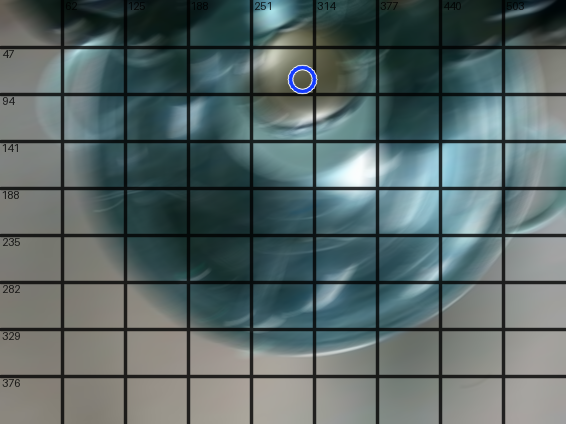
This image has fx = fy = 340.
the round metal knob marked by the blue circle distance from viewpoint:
5in
